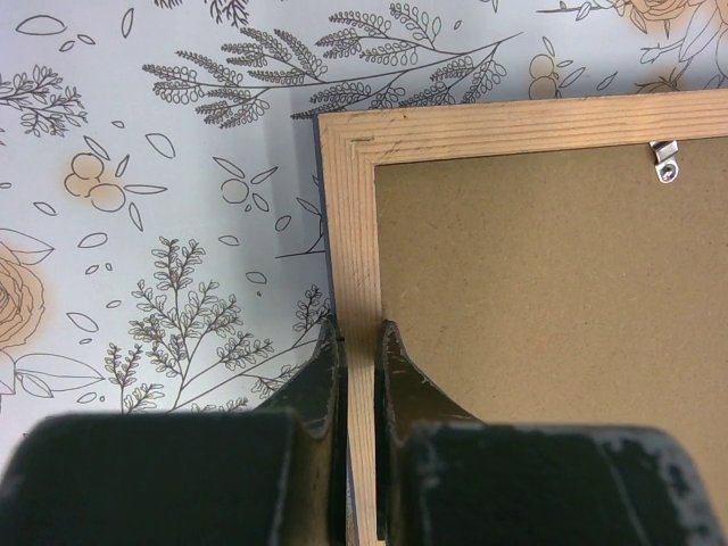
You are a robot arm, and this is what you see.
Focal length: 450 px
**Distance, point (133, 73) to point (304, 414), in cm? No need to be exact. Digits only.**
11

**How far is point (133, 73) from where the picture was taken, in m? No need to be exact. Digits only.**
0.12

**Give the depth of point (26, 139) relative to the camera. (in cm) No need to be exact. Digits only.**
12

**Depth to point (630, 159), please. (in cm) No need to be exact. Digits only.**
16

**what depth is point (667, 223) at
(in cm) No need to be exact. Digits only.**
17

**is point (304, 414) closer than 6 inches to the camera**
Yes

